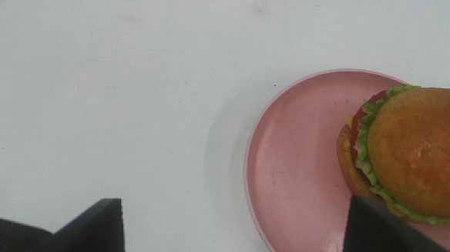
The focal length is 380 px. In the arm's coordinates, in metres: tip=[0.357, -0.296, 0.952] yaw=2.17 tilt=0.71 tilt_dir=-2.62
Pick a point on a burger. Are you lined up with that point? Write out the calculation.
Burger: at (415, 157)
Where the gripper would land, going straight down: (210, 250)
Offset right in the image: about 0.133 m
Offset up in the image: about 0.057 m
Image right, in the arm's axes = (cos(yaw), sin(yaw)) = (cos(2.17), sin(2.17)) = (-0.564, 0.826)
Image up, in the arm's axes = (-sin(yaw), cos(yaw)) = (-0.826, -0.564)
Move = offset right * image right + offset up * image up = 0.133 * (-0.564, 0.826) + 0.057 * (-0.826, -0.564) = (-0.122, 0.078) m
New position = tip + move = (0.357, -0.296) + (-0.122, 0.078) = (0.235, -0.218) m
Distance to move = sqrt((-0.122)^2 + 0.078^2) = 0.145 m
Lined up (within 0.02 m)? 0.145 >= 0.02, so no
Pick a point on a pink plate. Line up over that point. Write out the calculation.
Pink plate: at (296, 195)
Where the gripper would land, going straight down: (210, 250)
Offset right in the image: about 0.075 m
Offset up in the image: about 0.046 m
Image right, in the arm's axes = (cos(yaw), sin(yaw)) = (cos(2.17), sin(2.17)) = (-0.564, 0.826)
Image up, in the arm's axes = (-sin(yaw), cos(yaw)) = (-0.826, -0.564)
Move = offset right * image right + offset up * image up = 0.075 * (-0.564, 0.826) + 0.046 * (-0.826, -0.564) = (-0.080, 0.036) m
New position = tip + move = (0.357, -0.296) + (-0.080, 0.036) = (0.277, -0.260) m
Distance to move = sqrt((-0.080)^2 + 0.036^2) = 0.088 m
Lined up already (within 0.02 m)? 0.088 >= 0.02, so no
